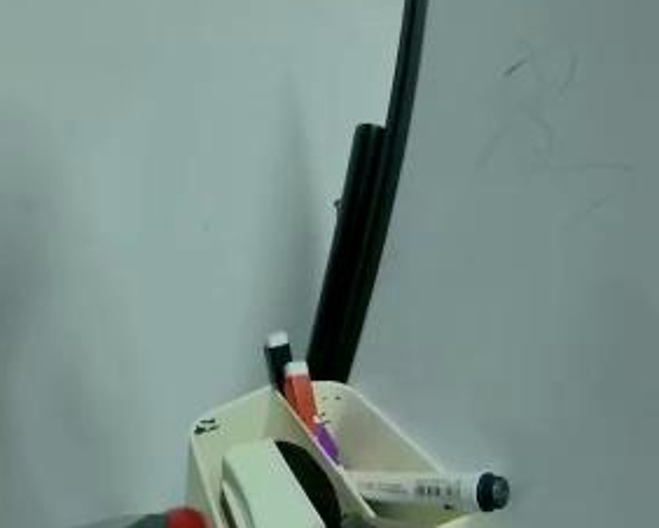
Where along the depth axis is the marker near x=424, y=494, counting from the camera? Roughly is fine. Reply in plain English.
About 5 inches from the camera.
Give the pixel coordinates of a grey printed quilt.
I'd need a view that shows the grey printed quilt, and this one doesn't.
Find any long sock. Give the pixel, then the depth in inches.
I can't spot any long sock.
